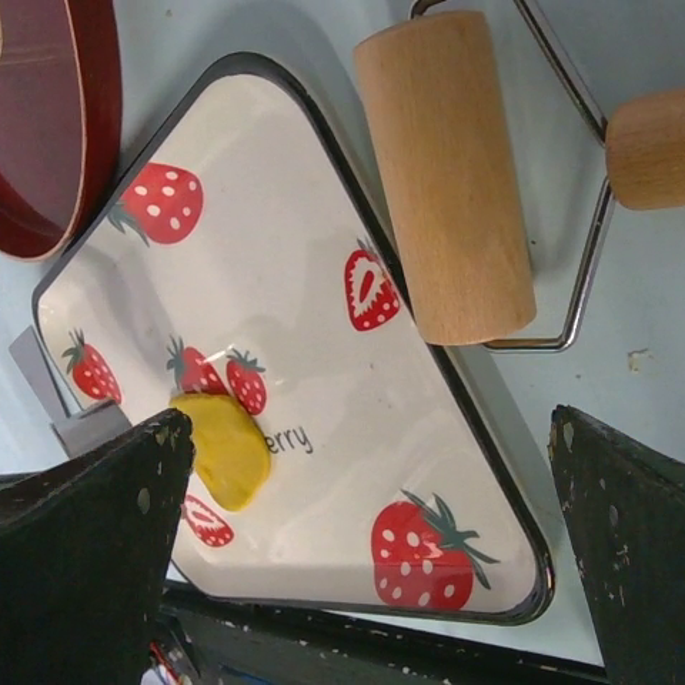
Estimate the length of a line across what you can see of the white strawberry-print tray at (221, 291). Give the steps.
Actual size ≈ 26.3 cm
Edge pixels: (142, 155), (385, 611)
Size in pixels = √((385 - 142)² + (611 - 155)²) = 517 px
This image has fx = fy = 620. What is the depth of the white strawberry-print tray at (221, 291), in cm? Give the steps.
Depth = focal length × actual size / size in pixels = 620 × 26.3 / 517 = 31.5 cm
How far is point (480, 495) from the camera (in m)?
0.265
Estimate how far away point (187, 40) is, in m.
0.264
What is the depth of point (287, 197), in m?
0.262
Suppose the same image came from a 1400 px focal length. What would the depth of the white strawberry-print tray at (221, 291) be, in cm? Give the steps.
Depth = focal length × actual size / size in pixels = 1400 × 26.3 / 517 = 71.2 cm
